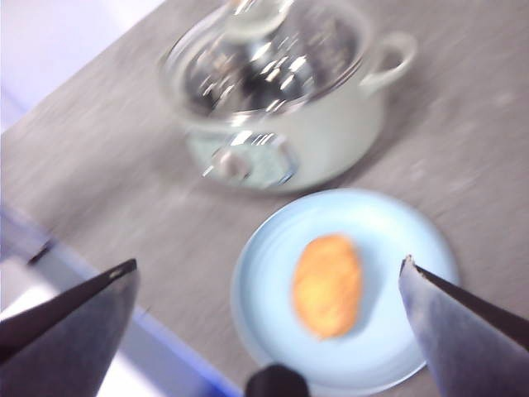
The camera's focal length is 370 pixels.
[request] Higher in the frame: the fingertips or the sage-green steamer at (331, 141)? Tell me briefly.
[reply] In the frame, the sage-green steamer at (331, 141) appears higher than the fingertips.
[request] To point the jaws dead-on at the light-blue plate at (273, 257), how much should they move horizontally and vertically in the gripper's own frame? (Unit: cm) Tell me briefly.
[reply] You'd move 0.3 centimetres right and 13.2 centimetres down.
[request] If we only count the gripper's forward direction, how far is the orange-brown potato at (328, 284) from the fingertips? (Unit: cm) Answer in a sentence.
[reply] The along-axis distance from the fingertips to the orange-brown potato at (328, 284) works out to 14.7 centimetres.
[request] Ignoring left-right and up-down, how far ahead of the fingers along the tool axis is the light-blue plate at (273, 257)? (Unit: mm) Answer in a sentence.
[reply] Moving straight along its axis, the tool tip reaches the level of the light-blue plate at (273, 257) after 233 millimetres.
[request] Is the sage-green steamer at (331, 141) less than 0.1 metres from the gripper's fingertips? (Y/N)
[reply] N
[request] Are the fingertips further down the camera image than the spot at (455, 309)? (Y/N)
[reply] N.
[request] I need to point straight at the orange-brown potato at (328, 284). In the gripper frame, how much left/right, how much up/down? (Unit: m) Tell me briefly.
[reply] Move 0.048 metres right and 0.106 metres down.
